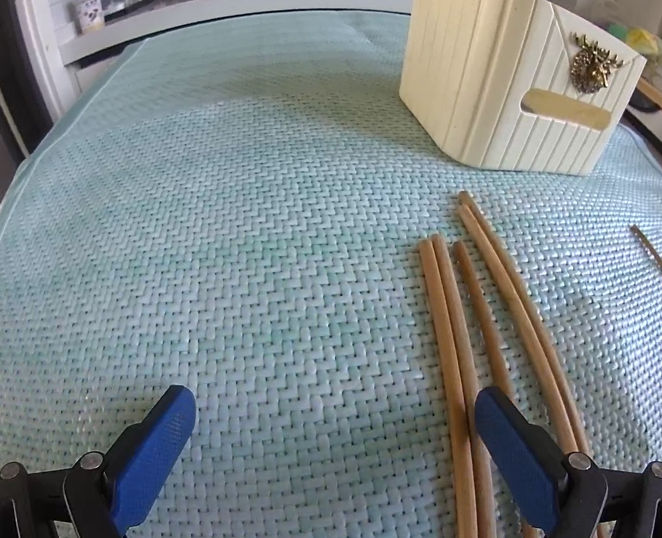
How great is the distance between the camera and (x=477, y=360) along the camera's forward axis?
12.4 centimetres

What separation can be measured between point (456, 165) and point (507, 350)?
0.428ft

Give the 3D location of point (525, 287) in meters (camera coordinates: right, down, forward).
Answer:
(0.098, 0.008, 0.149)

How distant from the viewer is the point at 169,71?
1.039 ft

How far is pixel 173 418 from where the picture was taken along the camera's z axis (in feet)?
0.293

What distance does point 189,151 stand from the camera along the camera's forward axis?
207 mm

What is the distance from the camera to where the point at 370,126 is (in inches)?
9.04

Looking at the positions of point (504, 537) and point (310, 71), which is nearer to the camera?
point (504, 537)

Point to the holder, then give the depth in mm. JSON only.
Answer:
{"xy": [515, 78], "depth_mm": 147}

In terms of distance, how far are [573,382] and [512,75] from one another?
0.162 meters

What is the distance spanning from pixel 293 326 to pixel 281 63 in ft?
0.999

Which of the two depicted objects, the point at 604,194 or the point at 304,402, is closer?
the point at 304,402

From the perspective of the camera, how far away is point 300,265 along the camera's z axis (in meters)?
0.150

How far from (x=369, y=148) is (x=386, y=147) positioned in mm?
13

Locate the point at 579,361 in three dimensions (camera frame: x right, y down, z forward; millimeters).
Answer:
(117, 41, 122)

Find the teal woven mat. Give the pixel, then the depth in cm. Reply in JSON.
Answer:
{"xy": [226, 258], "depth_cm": 15.2}

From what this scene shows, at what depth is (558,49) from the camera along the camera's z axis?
12.7 centimetres

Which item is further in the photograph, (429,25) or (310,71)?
(310,71)

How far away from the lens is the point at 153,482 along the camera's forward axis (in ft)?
0.230
